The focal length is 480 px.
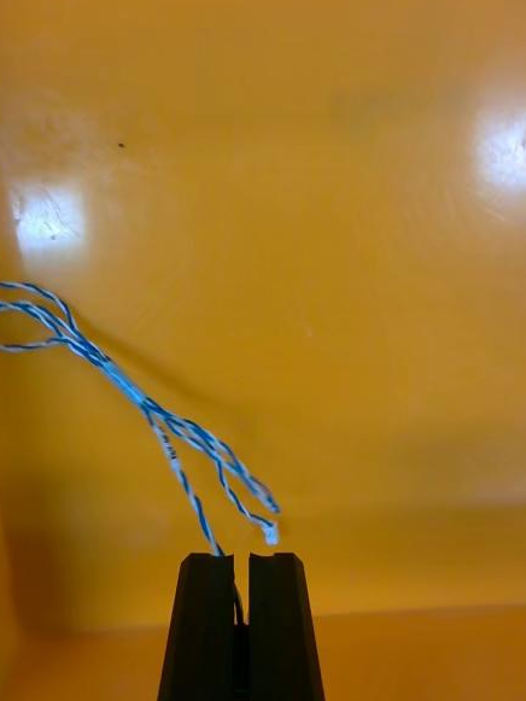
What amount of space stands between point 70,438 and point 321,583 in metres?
0.122

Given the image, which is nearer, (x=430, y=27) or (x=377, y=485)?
(x=430, y=27)

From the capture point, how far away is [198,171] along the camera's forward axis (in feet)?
0.560

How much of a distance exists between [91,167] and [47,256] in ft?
0.123

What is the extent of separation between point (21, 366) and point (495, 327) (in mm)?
185

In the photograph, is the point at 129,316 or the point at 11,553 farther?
the point at 11,553

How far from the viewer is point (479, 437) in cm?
19.1

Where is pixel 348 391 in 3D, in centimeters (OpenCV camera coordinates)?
(3.3, 1.6, 18.7)

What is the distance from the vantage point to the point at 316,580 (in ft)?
0.672

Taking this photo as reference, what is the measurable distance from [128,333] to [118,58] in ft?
0.326

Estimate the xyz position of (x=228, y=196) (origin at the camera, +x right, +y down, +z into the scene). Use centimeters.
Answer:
(-1.3, -5.7, 17.3)

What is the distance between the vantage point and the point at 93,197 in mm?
173

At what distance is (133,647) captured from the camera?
0.663 feet

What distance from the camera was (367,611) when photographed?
0.682ft

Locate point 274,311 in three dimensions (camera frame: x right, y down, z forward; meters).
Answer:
(0.004, -0.015, 0.181)

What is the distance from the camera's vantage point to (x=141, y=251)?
177 millimetres

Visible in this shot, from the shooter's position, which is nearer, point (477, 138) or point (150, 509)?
point (477, 138)

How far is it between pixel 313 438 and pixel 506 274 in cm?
9.5

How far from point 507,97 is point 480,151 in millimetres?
20

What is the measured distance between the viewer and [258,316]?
0.597 ft

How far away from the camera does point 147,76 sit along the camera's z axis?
6.46 inches
